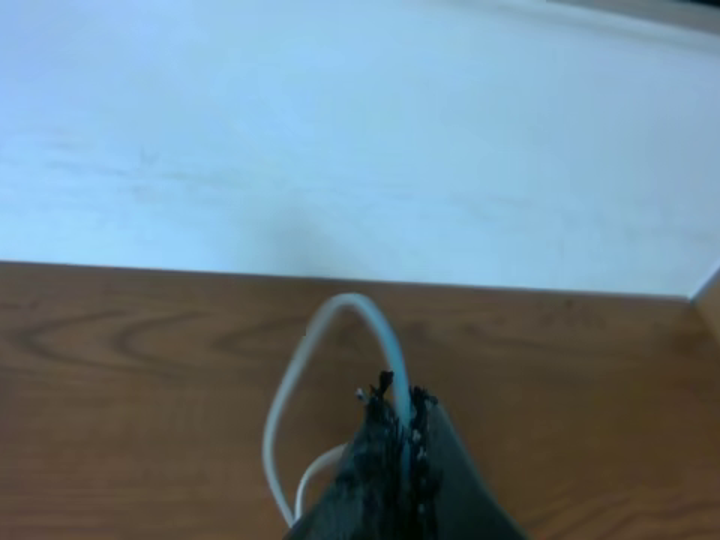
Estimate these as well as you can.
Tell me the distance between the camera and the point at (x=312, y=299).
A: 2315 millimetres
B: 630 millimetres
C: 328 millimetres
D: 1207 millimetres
B: 630 millimetres
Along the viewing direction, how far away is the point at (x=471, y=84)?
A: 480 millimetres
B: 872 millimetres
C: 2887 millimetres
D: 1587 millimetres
A: 480 millimetres
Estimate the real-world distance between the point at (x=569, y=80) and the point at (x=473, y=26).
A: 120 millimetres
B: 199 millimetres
A: 120 millimetres
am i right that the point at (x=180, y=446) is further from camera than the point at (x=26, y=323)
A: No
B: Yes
A: No
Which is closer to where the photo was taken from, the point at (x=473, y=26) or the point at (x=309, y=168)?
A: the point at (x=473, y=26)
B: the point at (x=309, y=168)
A: the point at (x=473, y=26)
